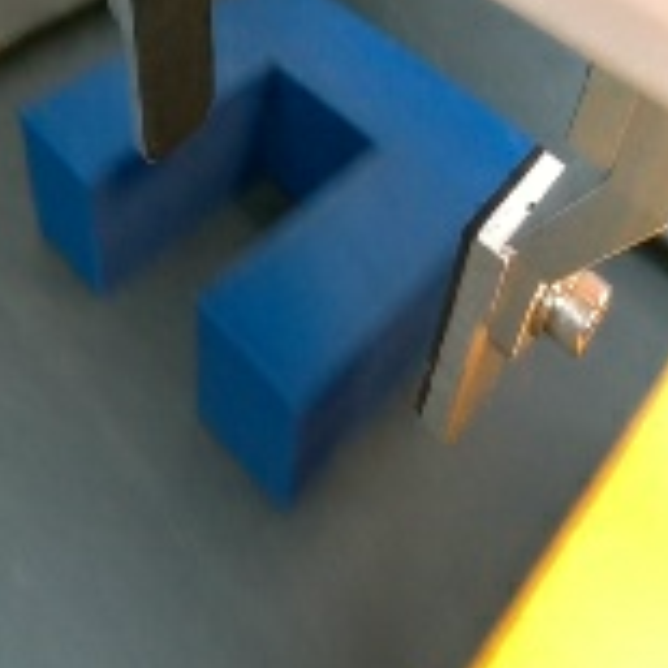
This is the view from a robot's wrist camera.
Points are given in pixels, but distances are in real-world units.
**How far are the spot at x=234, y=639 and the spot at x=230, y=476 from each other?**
3.0 centimetres

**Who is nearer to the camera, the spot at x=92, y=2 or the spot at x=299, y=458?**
the spot at x=299, y=458

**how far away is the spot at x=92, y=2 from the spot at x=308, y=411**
17.2 centimetres

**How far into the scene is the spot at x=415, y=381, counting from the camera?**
18.1 centimetres

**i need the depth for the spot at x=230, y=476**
15.6 centimetres

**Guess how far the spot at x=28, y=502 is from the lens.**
14.4 centimetres

